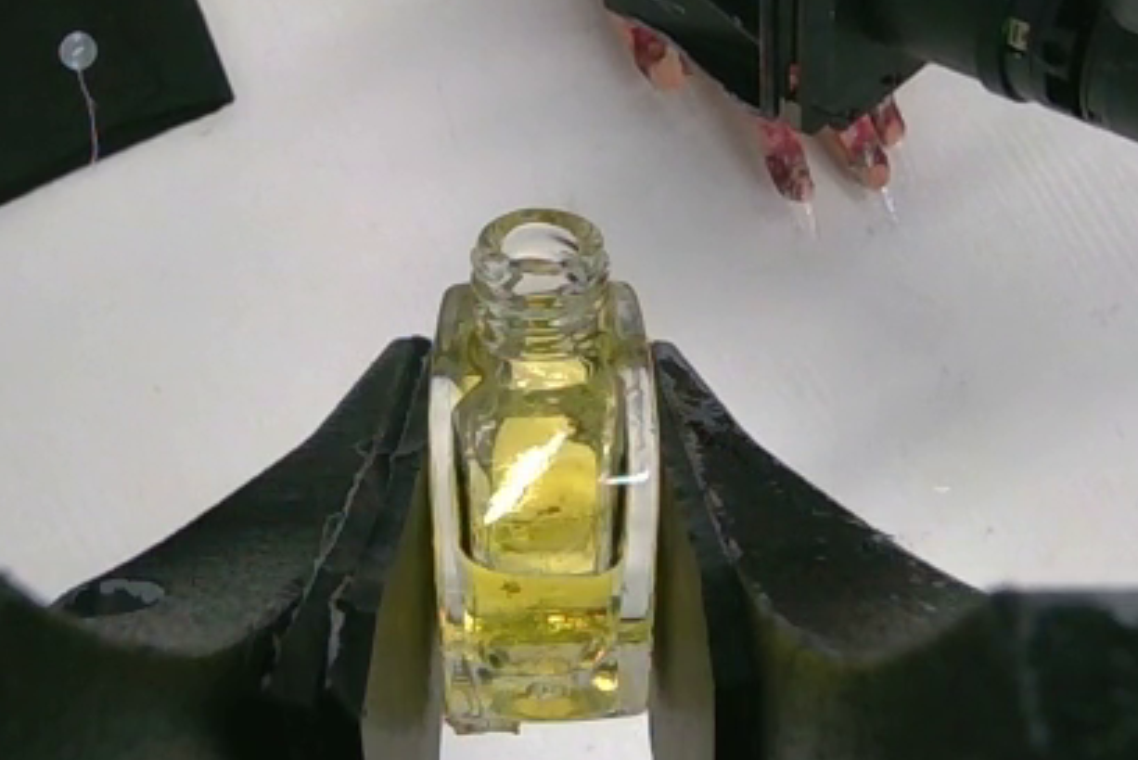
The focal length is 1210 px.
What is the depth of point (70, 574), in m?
0.346
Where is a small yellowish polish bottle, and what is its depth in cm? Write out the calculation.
Pixel: (541, 357)
Edges: (528, 213), (561, 719)
Size in pixels = √((561 − 528)² + (719 − 213)²) = 507 px
Actual size ≈ 5.1 cm
Distance from the camera = focal length × actual size / size in pixels = 1210 × 5.1 / 507 = 12.2 cm
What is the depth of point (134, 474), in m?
0.356
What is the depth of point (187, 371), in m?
0.366
